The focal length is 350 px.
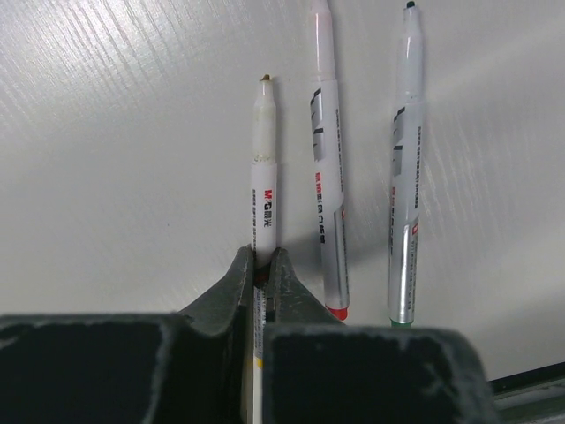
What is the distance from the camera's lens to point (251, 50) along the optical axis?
11.9cm

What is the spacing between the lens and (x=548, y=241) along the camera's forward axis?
142mm

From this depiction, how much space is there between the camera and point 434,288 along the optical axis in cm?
15.2

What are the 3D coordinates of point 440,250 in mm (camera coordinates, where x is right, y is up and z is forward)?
(67, -15, 145)

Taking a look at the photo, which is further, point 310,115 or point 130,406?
point 310,115

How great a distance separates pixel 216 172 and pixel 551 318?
163 millimetres

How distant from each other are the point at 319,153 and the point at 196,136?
0.153ft

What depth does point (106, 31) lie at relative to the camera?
11.8cm

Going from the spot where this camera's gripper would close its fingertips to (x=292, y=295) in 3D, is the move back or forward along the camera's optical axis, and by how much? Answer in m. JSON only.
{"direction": "back", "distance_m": 0.052}

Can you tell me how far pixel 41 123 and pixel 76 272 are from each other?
66 mm

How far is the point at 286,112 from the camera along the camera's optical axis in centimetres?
12.6

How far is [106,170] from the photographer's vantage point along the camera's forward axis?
137 millimetres

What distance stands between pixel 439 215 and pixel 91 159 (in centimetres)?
14.0

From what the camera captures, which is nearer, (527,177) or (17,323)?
(17,323)

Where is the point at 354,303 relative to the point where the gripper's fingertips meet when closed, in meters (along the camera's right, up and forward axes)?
(0.032, -0.022, 0.007)

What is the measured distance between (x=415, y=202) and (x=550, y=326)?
96 mm

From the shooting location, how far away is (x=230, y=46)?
4.68 inches

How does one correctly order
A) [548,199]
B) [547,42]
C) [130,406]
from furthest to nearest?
[548,199] > [547,42] > [130,406]

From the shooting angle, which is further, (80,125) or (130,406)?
(80,125)

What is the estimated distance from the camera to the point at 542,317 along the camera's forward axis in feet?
0.51

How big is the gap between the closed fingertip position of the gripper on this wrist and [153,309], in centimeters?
6.8

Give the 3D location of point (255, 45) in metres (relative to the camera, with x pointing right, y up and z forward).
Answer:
(-0.009, 0.058, 0.119)

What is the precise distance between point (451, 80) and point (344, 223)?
0.07 m

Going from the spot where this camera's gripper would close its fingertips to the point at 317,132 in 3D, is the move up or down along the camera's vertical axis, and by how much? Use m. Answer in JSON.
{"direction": "up", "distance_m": 0.049}

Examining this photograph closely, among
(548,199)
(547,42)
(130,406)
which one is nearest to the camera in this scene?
(130,406)

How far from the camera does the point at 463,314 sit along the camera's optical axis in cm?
15.7

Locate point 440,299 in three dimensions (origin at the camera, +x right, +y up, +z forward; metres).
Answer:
(0.071, -0.038, 0.154)
